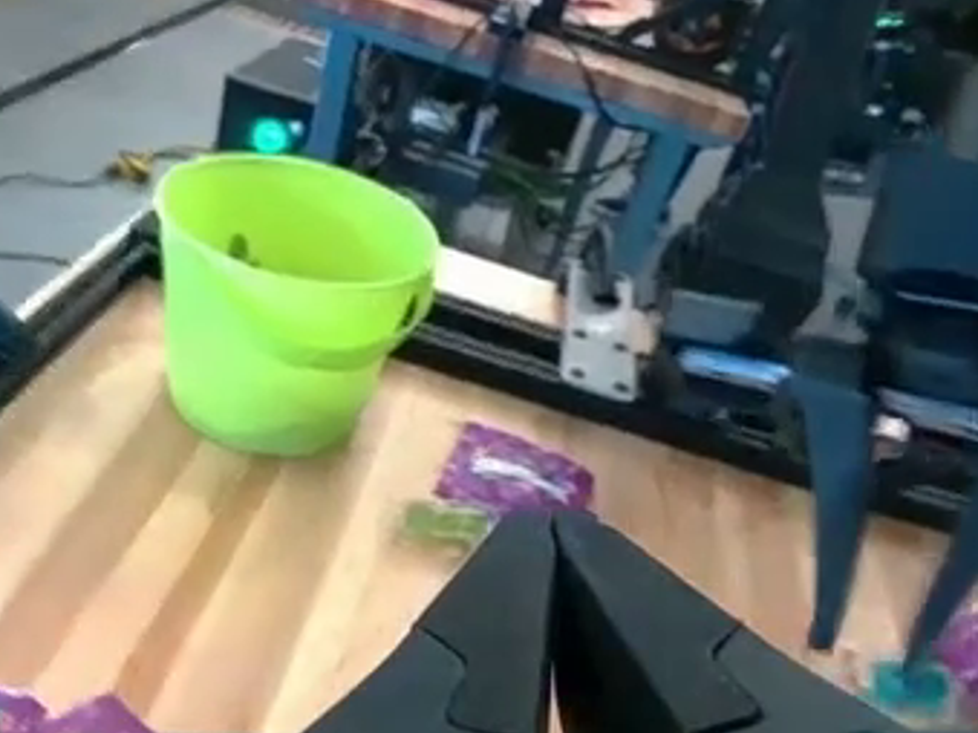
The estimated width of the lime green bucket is 13.2 cm.
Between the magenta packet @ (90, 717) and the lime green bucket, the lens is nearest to the magenta packet.
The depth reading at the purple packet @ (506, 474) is 53.3 cm.
